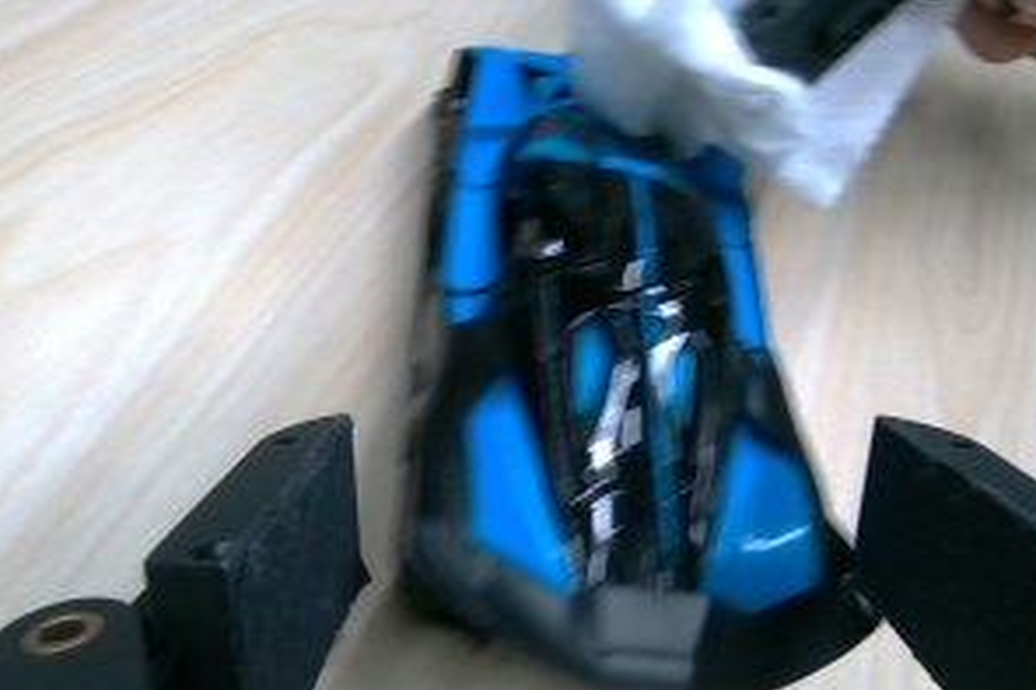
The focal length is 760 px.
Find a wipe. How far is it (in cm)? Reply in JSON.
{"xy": [673, 78], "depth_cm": 13.4}
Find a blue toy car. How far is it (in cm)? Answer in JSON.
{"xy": [621, 541], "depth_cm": 10.5}
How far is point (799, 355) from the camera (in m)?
0.173
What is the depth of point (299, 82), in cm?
17.4
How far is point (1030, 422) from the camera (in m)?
0.184
